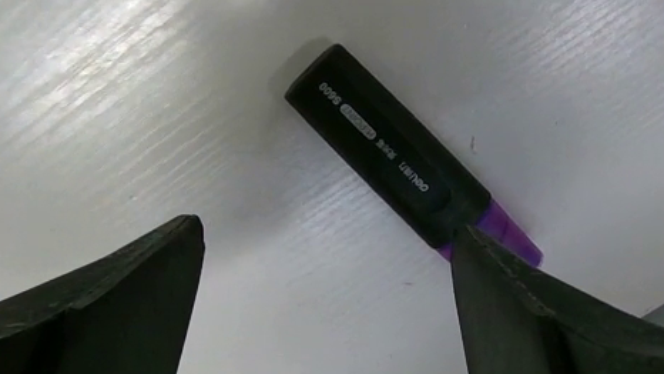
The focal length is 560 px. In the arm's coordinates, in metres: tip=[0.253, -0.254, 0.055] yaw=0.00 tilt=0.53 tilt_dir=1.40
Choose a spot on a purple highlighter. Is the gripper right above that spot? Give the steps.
Purple highlighter: pixel (361, 119)
Going straight down, the gripper lands at: (316, 174)
Error right in the image ≈ 0.013 m
Error up in the image ≈ 0.023 m
Image right, in the arm's axes = (cos(yaw), sin(yaw)) = (cos(0.00), sin(0.00)) = (1.000, 0.000)
Image up, in the arm's axes = (-sin(yaw), cos(yaw)) = (0.000, 1.000)
Move = error right · image right + error up · image up = 0.013 · (1.000, 0.000) + 0.023 · (0.000, 1.000) = (0.013, 0.023) m
Goal = tip + move = (0.253, -0.254) + (0.013, 0.023) = (0.266, -0.231) m
Length of the move = √(0.013² + 0.023²) = 0.026 m
Lined up (within 0.02 m)? 0.026 ≥ 0.02, so no
